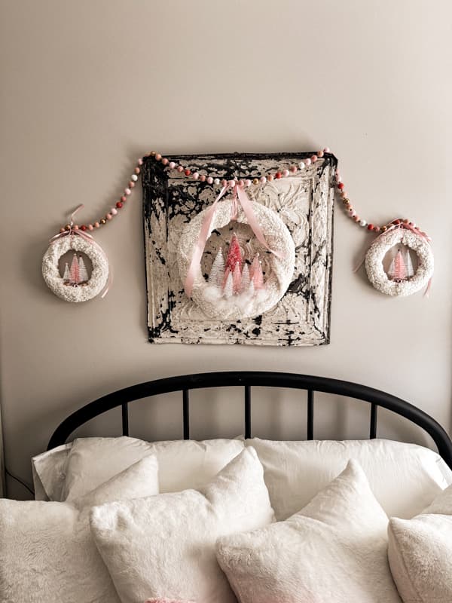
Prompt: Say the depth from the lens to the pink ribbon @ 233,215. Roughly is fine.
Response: Depth: 225 cm.

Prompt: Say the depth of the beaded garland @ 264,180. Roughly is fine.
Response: Depth: 225 cm.

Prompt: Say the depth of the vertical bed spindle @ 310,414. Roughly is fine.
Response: Depth: 231 cm.

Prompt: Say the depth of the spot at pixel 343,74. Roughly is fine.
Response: Depth: 225 cm.

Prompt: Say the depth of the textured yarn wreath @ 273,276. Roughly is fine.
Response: Depth: 227 cm.

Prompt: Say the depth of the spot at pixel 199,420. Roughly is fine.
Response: Depth: 242 cm.

